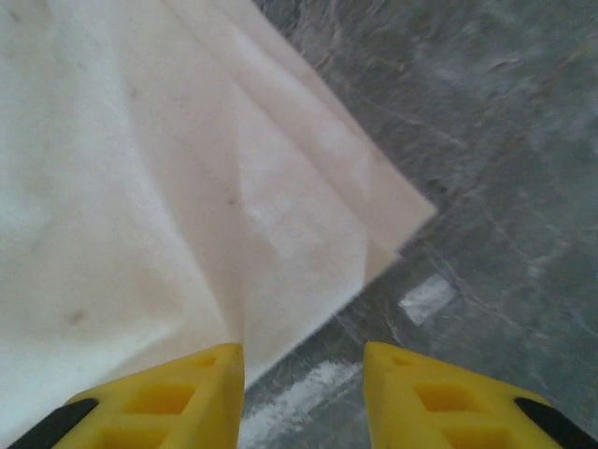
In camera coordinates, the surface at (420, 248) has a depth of 10.6 centimeters.
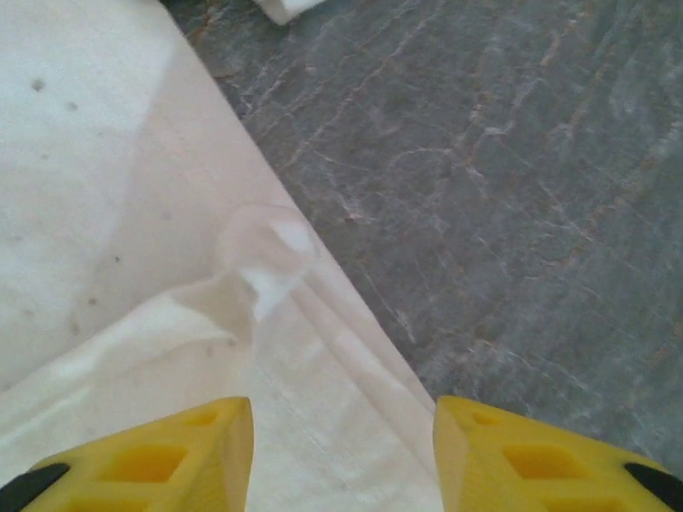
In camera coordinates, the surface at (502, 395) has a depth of 15.5 centimeters.
